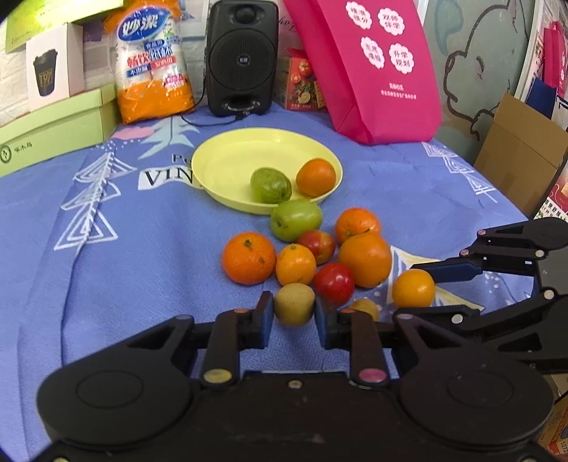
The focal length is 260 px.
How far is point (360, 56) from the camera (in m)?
0.384
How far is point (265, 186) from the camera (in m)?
0.251
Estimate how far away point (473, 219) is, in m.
0.303
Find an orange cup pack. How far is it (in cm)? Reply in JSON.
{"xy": [153, 60], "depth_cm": 34.3}
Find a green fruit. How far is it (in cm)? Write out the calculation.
Pixel: (271, 186)
Opposite edges: (250, 186), (291, 186)
Apparent size = 291 − 250 = 41 px
True size ≈ 4.1 cm
Depth = focal length × true size / apparent size = 260 × 4.1 / 41 = 26.0 cm
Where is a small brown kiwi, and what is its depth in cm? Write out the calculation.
Pixel: (294, 308)
Opposite edges: (294, 282), (294, 326)
Apparent size = 326 − 282 = 44 px
True size ≈ 2.5 cm
Depth = focal length × true size / apparent size = 260 × 2.5 / 44 = 14.8 cm
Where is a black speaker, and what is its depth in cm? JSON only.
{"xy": [242, 57], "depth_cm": 37.1}
